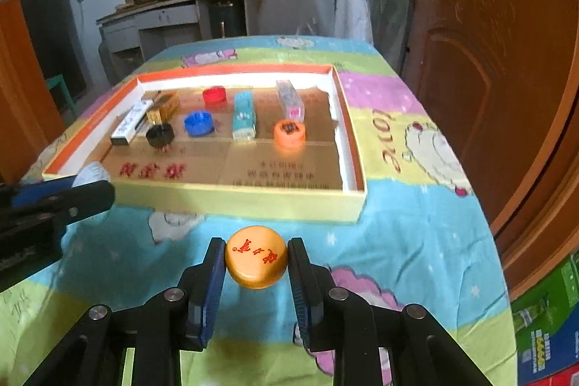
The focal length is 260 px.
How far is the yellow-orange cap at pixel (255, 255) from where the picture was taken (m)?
I'd say 0.112 m.
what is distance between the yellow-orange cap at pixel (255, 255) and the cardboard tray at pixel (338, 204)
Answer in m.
approx 0.074 m
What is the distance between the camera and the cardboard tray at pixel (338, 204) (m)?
Approximately 0.161 m.
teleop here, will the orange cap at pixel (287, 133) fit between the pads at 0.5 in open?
no
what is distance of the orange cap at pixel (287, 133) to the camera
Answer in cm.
23.3 cm from the camera.
